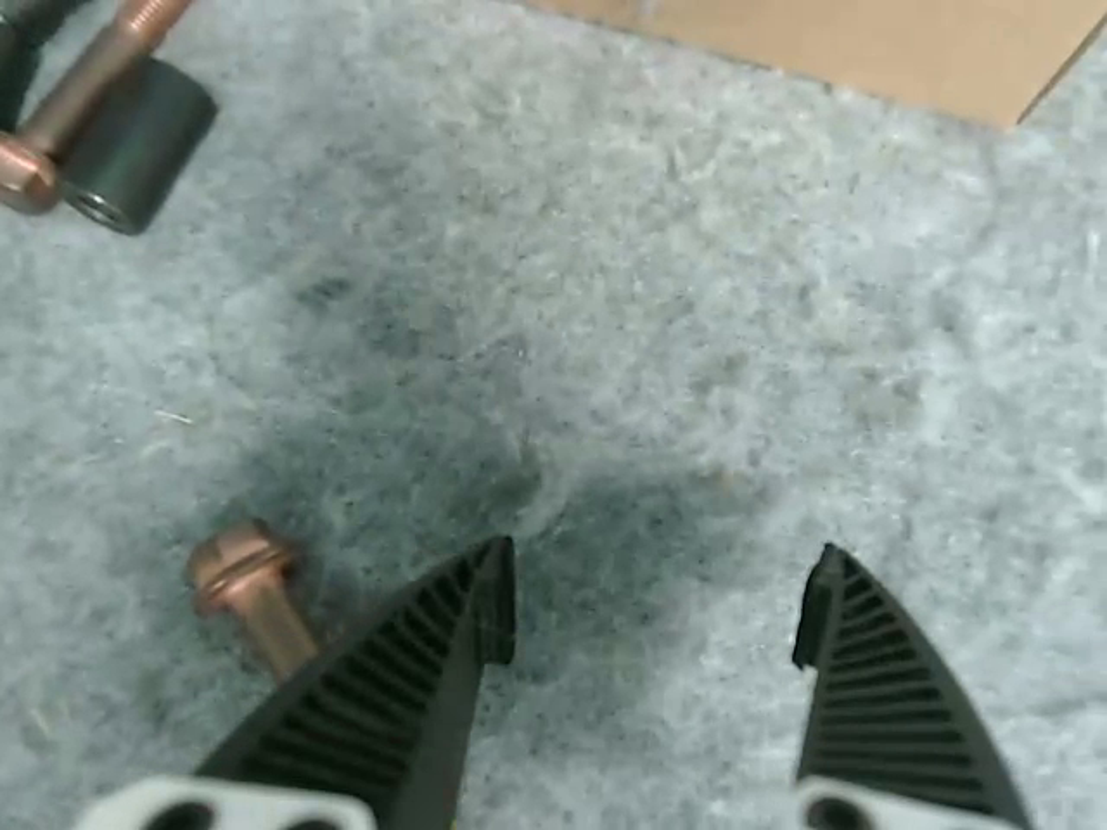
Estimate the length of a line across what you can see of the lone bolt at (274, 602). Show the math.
Physical size ~ 2.4 cm
Edge pixels: (206, 543), (312, 635)
Apparent size = sqrt((312 - 206)**2 + (635 - 543)**2) = 140 px
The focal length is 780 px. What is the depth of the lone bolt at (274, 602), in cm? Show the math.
Depth = focal length * physical size / apparent size = 780 * 2.4 / 140 = 13.4 cm
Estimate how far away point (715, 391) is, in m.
0.16
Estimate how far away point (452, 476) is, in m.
0.15
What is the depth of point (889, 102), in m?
0.18
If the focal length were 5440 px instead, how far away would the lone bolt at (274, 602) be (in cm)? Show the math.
Depth = focal length * physical size / apparent size = 5440 * 2.4 / 140 = 93.3 cm
